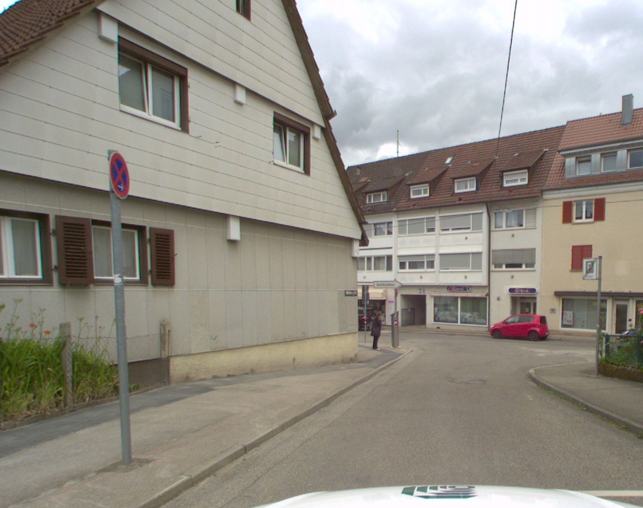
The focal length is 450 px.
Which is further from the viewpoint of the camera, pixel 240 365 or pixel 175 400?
pixel 240 365

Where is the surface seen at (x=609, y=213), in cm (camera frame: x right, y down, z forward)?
(1718, -262, 2428)

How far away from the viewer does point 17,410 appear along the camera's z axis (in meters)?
6.34

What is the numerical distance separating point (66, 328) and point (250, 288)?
11.9 feet

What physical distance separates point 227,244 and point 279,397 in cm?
386

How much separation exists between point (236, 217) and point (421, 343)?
16.6 m

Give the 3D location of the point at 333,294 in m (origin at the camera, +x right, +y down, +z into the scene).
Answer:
(0.42, 1.15, 13.10)

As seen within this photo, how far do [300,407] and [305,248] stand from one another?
581cm

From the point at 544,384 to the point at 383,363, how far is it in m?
5.79

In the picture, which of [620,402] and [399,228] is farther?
[399,228]

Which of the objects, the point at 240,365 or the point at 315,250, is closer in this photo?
the point at 240,365

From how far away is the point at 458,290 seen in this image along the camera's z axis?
31619 millimetres

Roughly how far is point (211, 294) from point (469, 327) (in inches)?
978

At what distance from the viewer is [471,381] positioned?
1050 centimetres

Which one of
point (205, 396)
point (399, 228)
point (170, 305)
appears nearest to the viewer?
point (205, 396)

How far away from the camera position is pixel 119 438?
5.58 m

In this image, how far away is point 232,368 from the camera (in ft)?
34.4

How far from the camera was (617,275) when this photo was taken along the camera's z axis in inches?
929

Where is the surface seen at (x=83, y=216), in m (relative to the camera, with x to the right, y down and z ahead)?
(-3.66, -0.51, 8.56)

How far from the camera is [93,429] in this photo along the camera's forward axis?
604cm

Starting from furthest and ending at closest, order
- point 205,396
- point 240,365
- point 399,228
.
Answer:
1. point 399,228
2. point 240,365
3. point 205,396

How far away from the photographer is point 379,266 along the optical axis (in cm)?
3776

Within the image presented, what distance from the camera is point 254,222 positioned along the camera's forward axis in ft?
36.8
